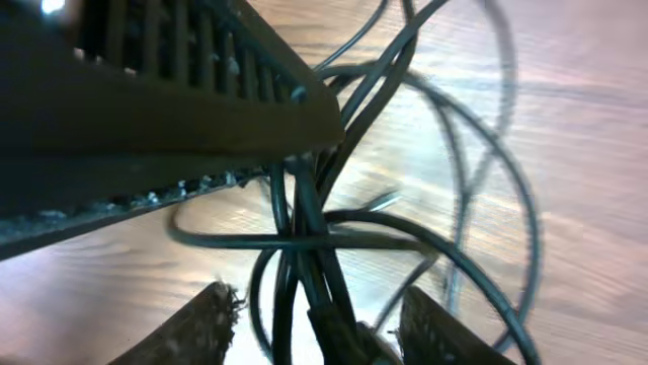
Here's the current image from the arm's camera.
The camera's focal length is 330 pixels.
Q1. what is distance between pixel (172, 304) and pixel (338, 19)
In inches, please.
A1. It's about 13.9 in.

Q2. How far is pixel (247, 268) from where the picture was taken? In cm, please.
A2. I'd say 34.9 cm.

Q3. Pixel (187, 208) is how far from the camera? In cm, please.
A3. Roughly 35.6 cm.

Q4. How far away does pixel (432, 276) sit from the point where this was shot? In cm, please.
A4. Pixel (432, 276) sits about 31.8 cm away.

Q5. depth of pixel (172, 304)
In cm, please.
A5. Its depth is about 36.6 cm.

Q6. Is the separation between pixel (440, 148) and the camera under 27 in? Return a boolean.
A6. true

